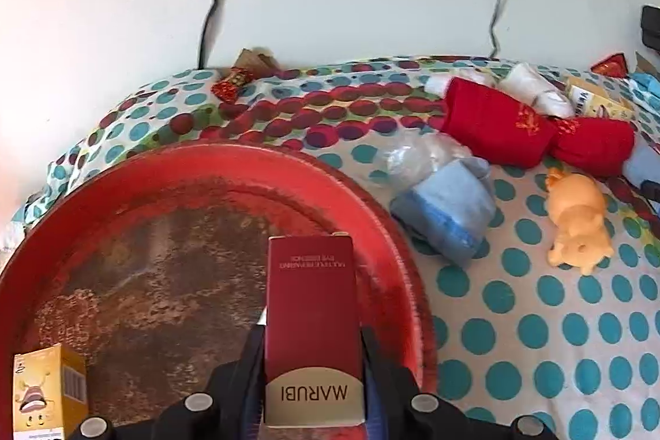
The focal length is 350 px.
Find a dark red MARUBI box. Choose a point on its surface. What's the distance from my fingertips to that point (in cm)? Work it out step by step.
Where the fingertips would meet: pixel (309, 333), depth: about 13.1 cm
Dark red MARUBI box: pixel (310, 320), depth: about 10.5 cm
Forward = object depth - fingertip depth = 10.5 - 13.1 = -2.6 cm
Right of the fingertips: about 0.0 cm
Down from the fingertips: about -1.1 cm
Total distance = sqrt(forward^2 + right^2 + down^2) = sqrt((-2.6)^2 + 0.0^2 + (-1.1)^2) = 2.8 cm
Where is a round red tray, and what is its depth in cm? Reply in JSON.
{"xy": [44, 246], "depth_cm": 24.4}
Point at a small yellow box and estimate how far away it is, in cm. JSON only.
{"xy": [47, 405], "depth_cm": 15.6}
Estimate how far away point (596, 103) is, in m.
0.267
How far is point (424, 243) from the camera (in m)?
0.237
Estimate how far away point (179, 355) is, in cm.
20.5
